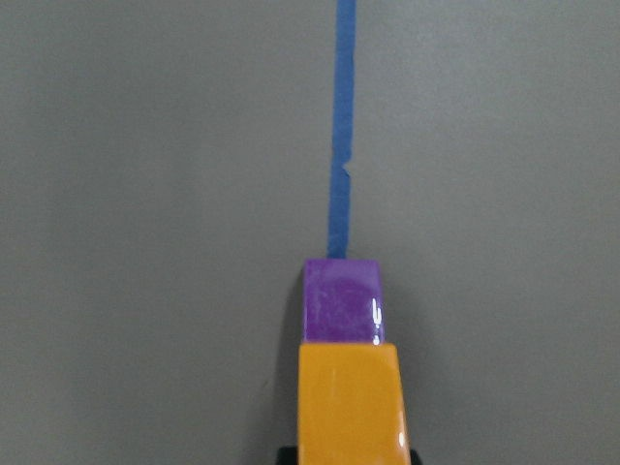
Of the pair point x=11, y=190 and the orange block at x=349, y=401, the one farther out is point x=11, y=190.
Looking through the camera, the purple block at x=341, y=301 is about 17.5 cm away.
Between point x=382, y=235 and point x=307, y=336, the one that lies farther from the camera is point x=382, y=235.
The distance between the lens and point x=332, y=114 is 21.4 cm.
In camera coordinates, point x=562, y=165 has a depth of 21.2 cm.
Relative to the camera, point x=15, y=279 sits at a depth of 19.8 cm.
Looking through the camera, point x=274, y=17 is about 22.2 cm away.
The actual distance between the purple block at x=341, y=301 and point x=15, y=279 is close to 14.5 cm.
